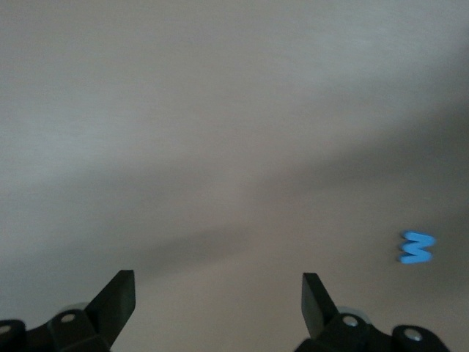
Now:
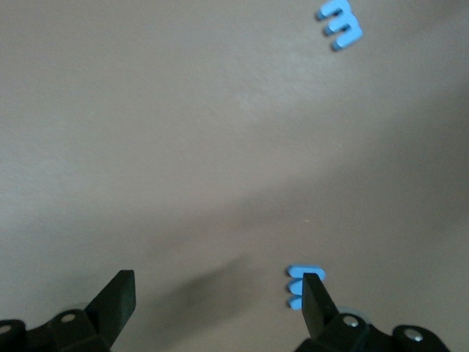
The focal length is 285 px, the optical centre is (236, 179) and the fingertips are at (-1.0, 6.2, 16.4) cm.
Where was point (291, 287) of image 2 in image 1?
[404, 246]
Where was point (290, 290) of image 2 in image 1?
[402, 249]
